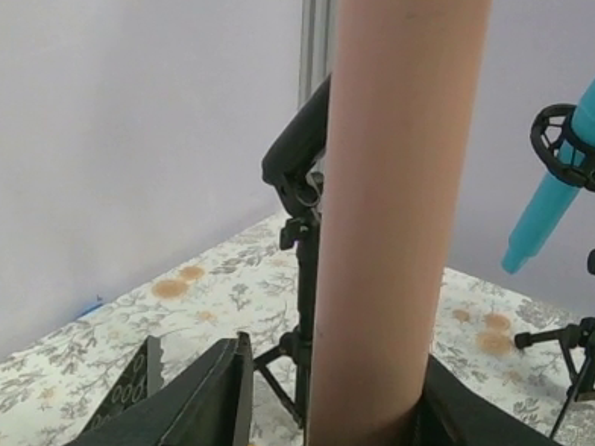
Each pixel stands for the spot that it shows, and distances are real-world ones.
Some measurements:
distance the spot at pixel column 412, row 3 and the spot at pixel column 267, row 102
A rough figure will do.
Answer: 31 inches.
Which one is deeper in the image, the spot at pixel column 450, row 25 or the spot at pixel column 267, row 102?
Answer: The spot at pixel column 267, row 102.
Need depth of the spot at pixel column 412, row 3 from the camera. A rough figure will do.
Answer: 3 inches.
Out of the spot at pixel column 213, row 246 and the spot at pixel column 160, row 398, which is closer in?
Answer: The spot at pixel column 160, row 398.
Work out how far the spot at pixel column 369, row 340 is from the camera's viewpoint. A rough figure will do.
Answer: 4 inches.
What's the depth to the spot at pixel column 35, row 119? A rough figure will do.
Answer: 23 inches.
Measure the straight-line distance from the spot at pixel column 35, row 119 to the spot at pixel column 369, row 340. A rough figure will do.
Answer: 22 inches.
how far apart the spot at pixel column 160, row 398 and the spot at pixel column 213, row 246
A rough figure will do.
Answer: 29 inches.
